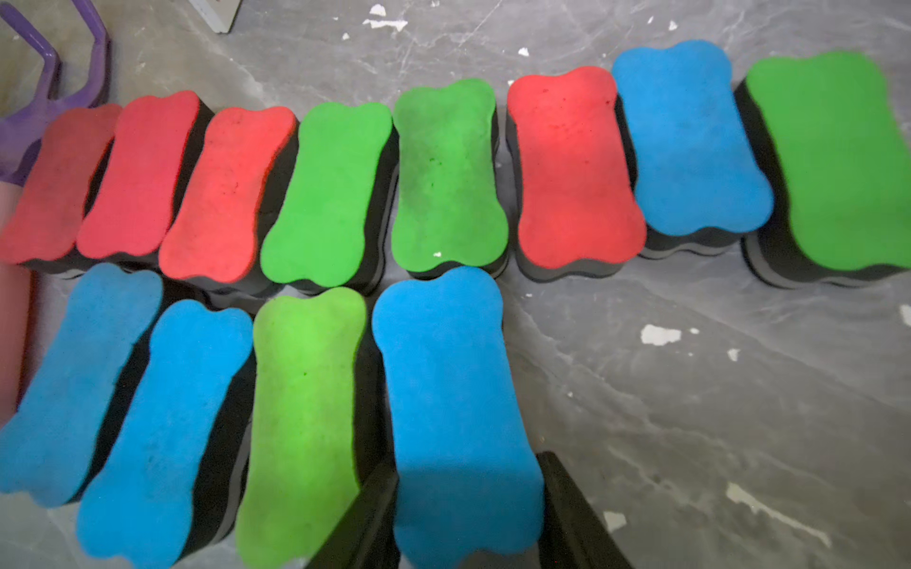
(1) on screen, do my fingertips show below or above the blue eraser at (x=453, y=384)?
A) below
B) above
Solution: A
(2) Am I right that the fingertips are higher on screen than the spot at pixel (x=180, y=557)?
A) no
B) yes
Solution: B
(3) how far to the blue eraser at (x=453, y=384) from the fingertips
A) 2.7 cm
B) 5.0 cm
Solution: A
